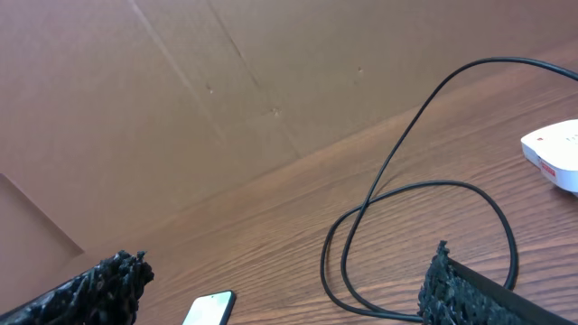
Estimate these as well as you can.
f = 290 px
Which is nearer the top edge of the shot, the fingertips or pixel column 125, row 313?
The fingertips
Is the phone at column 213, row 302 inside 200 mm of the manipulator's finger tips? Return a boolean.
False
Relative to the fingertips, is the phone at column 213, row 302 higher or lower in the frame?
Lower
